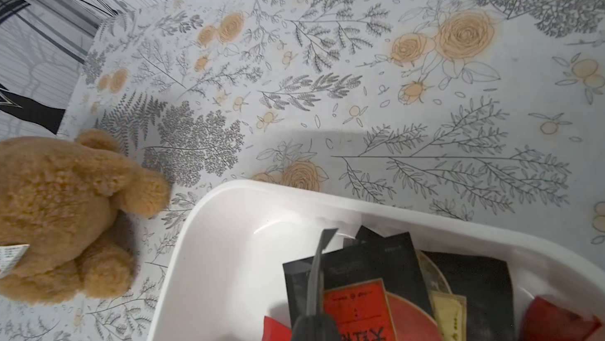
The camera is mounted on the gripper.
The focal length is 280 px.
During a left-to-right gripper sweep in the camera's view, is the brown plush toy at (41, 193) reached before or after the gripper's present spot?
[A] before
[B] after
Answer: [A]
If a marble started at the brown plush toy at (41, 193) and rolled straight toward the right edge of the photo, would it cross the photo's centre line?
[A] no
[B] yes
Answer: [B]
